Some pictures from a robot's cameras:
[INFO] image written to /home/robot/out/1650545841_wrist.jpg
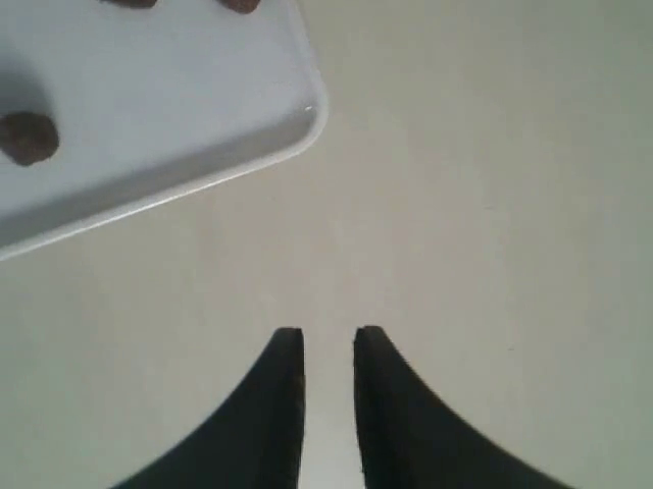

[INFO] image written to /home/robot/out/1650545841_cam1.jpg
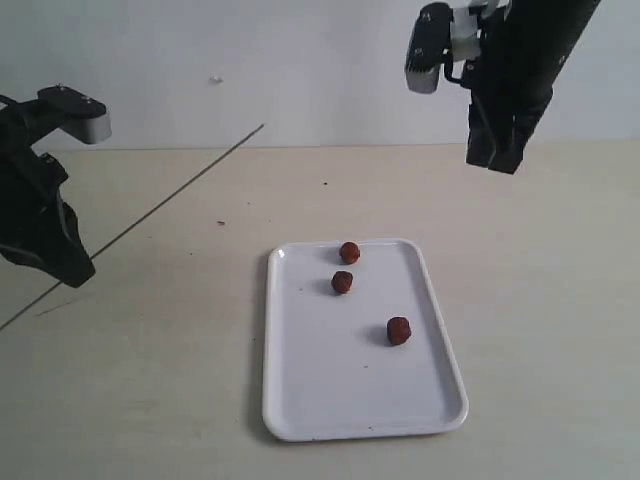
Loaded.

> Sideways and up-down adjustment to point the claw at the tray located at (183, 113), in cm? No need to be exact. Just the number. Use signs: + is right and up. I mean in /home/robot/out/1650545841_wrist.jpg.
-7, 4
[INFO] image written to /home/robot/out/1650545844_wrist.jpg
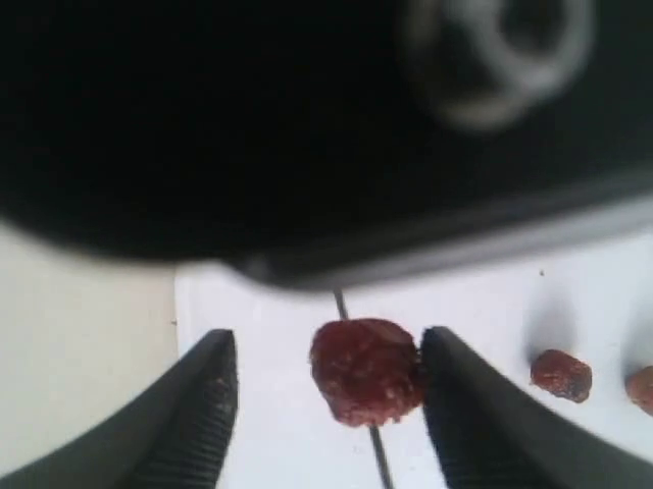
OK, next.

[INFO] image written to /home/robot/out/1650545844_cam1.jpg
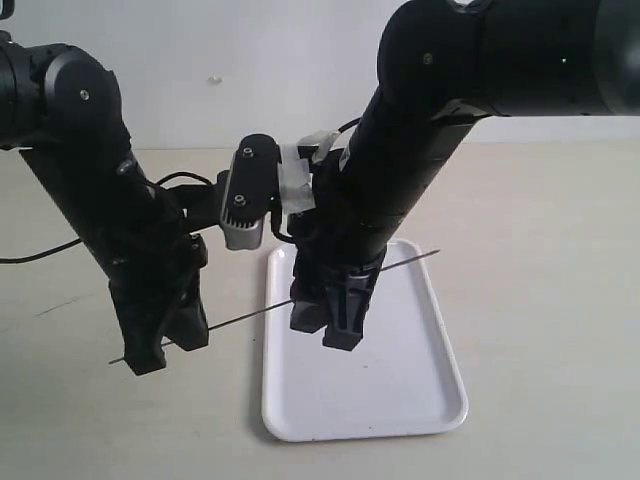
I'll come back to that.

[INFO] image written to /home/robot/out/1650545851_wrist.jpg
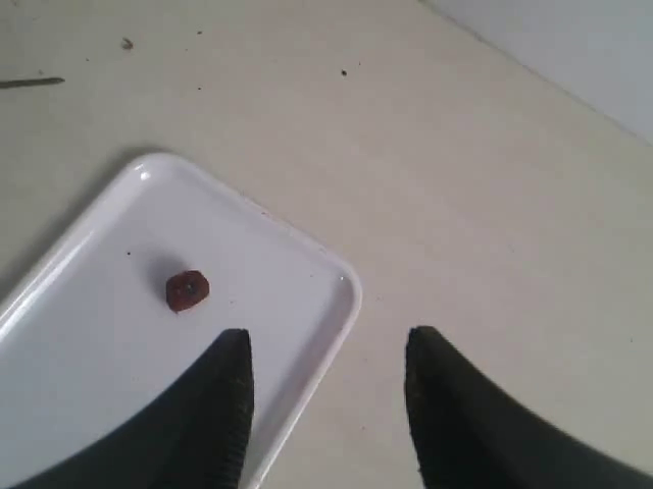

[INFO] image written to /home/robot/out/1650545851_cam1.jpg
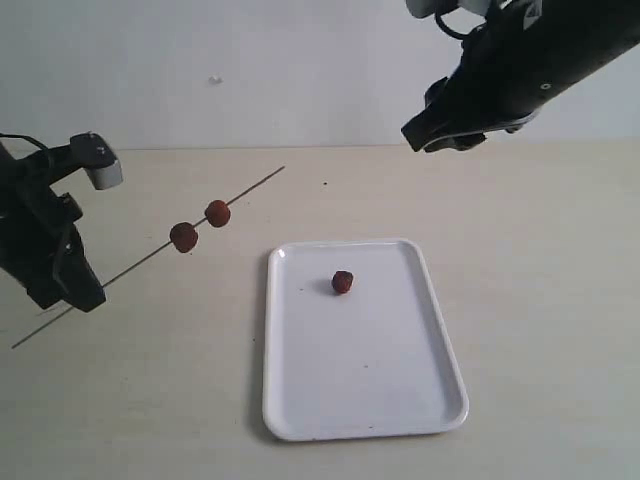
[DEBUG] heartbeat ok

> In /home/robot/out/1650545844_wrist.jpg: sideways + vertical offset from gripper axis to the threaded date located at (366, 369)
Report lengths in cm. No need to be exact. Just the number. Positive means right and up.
1, 0
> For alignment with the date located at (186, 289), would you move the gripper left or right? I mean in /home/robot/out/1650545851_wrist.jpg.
left
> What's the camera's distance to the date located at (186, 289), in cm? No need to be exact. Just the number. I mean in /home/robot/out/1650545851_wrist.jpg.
32
